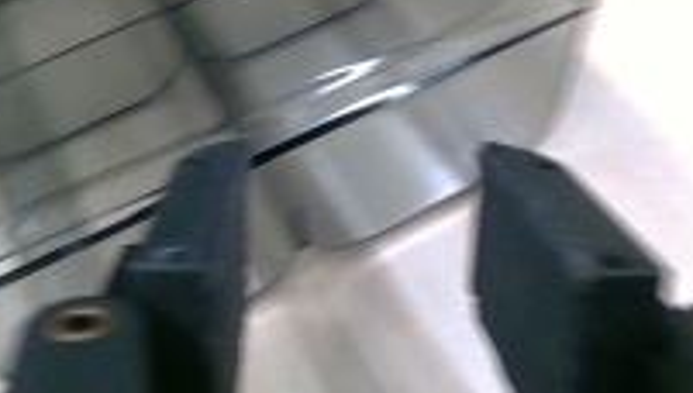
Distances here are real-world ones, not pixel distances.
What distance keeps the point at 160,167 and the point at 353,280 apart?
0.053m

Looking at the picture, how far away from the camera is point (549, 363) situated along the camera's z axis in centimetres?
7.9

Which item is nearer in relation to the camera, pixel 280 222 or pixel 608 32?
pixel 280 222

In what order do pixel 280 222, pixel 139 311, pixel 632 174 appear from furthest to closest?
1. pixel 632 174
2. pixel 280 222
3. pixel 139 311

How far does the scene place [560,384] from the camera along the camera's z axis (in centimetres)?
7.7

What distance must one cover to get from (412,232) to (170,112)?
0.066 meters

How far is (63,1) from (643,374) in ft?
0.605

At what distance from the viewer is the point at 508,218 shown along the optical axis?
87mm

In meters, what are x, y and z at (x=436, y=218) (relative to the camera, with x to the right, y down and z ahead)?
(0.019, 0.005, 0.163)

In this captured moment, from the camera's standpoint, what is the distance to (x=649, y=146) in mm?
169

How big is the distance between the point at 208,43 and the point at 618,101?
0.333 feet

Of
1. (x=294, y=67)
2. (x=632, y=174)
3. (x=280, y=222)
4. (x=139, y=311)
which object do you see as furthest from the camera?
(x=294, y=67)

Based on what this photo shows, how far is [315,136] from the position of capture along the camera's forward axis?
0.413ft

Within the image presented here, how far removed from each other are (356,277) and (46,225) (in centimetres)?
7.1

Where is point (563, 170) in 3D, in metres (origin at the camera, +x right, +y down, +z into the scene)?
(0.026, -0.003, 0.091)

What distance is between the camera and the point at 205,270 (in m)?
0.071

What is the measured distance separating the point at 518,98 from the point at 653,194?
37 millimetres

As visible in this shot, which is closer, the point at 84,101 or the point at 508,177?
the point at 508,177

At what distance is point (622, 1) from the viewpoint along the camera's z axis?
193 millimetres

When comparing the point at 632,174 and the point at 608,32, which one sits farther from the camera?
the point at 608,32

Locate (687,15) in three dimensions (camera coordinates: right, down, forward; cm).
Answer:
(8.4, -4.5, 18.9)

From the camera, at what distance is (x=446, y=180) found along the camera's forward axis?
0.532ft

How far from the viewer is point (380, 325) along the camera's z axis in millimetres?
150
